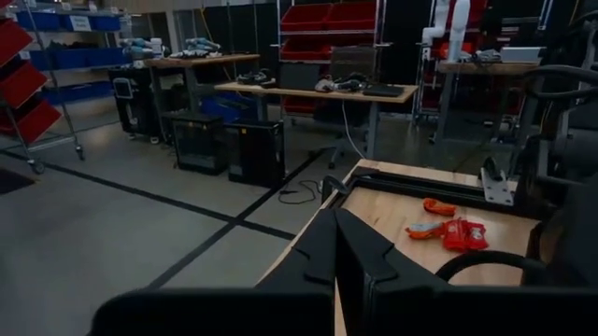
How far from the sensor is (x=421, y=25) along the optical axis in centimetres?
319.3

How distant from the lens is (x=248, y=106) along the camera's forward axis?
326.4 centimetres

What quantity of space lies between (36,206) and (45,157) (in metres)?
1.364

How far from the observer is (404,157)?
2869 millimetres

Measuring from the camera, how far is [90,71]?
5152 millimetres

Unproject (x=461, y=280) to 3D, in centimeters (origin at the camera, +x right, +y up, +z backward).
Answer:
(24.3, -16.7, -45.5)

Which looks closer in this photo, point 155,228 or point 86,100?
point 155,228

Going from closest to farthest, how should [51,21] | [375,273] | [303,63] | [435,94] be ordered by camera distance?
[375,273]
[303,63]
[435,94]
[51,21]

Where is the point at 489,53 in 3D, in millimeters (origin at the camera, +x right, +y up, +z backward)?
(1422, 885, -2262)

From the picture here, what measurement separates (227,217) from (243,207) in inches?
6.07

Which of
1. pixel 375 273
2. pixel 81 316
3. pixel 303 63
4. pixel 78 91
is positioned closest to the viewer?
pixel 375 273

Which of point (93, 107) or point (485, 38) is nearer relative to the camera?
point (485, 38)

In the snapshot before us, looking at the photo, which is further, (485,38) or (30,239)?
(485,38)

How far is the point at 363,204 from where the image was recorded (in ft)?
2.200

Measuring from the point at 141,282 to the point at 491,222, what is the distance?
170.5 cm

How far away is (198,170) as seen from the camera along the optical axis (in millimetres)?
2992

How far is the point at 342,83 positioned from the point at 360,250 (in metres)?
2.574

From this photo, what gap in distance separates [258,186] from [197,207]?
55.3 centimetres

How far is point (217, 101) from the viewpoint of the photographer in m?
3.343

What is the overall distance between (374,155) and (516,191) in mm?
2256

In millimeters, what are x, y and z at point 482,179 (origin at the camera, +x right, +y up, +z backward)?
(437, -22, -723)

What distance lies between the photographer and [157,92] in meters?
3.519

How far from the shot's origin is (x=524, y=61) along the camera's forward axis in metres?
2.137
